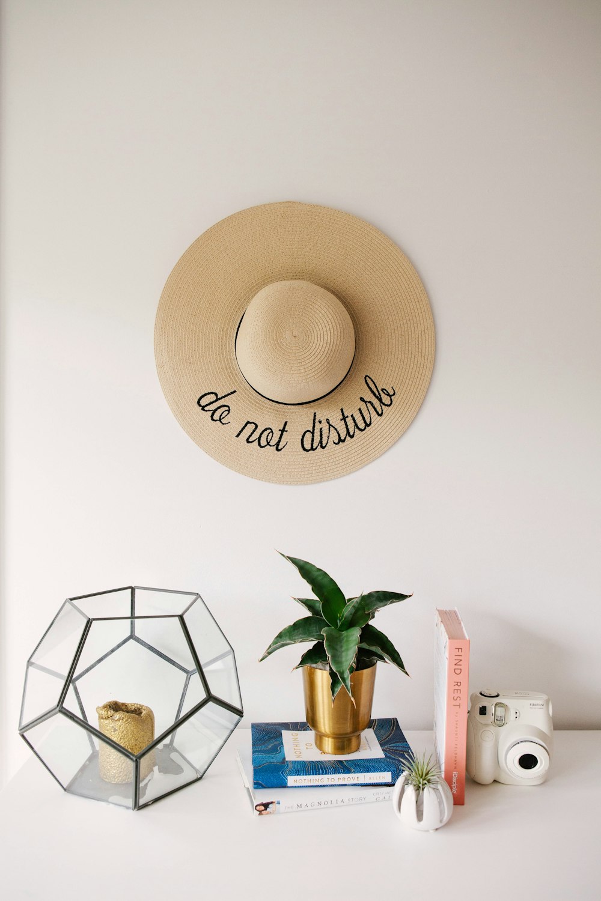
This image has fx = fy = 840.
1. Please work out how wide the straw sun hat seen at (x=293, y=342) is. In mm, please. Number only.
377
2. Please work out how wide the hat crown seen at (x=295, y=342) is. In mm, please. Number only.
158
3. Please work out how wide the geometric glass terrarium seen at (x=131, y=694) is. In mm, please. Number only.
265
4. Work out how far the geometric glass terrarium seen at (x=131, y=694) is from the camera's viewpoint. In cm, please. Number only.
98.3
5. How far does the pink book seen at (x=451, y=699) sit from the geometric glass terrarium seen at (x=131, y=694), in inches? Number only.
14.8
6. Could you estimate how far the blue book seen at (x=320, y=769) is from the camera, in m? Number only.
0.977
